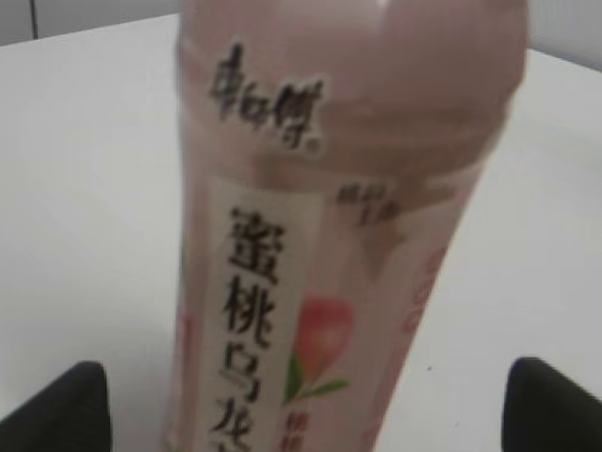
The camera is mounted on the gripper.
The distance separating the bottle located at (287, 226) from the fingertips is 0.04 m.
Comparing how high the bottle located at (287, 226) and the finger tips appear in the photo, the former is higher.
